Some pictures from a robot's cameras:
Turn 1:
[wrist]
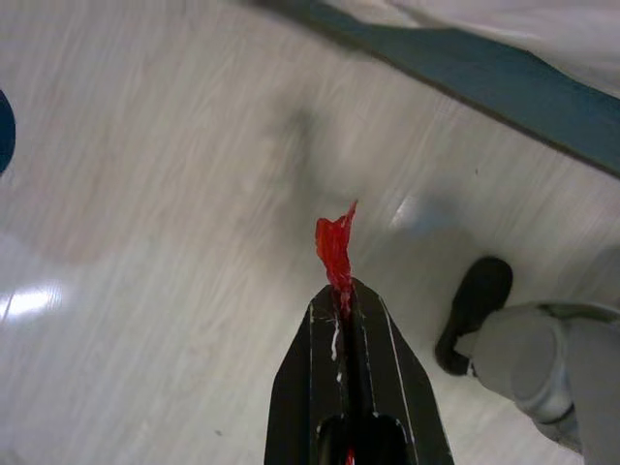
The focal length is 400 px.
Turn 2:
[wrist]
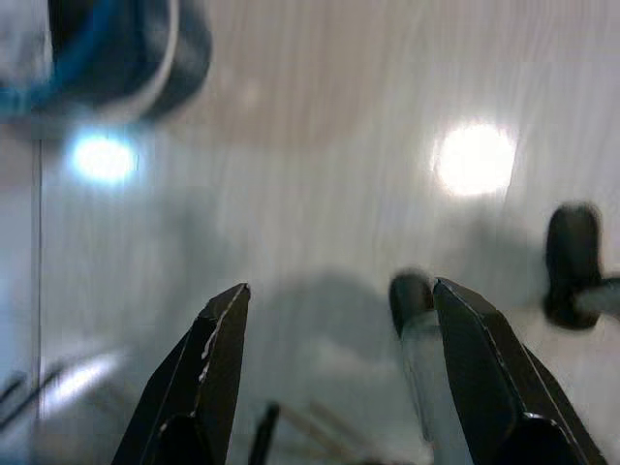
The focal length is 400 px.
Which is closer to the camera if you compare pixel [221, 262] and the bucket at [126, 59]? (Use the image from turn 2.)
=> bucket at [126, 59]
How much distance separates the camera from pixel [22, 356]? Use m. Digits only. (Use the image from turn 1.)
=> 0.842
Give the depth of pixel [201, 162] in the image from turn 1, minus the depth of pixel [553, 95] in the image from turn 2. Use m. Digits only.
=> 0.103
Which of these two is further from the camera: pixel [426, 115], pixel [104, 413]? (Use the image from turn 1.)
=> pixel [104, 413]
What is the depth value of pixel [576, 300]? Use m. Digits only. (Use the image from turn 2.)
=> 0.569
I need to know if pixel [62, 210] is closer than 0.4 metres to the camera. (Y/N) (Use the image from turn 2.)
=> N.
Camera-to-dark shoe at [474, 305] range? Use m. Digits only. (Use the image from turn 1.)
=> 0.584
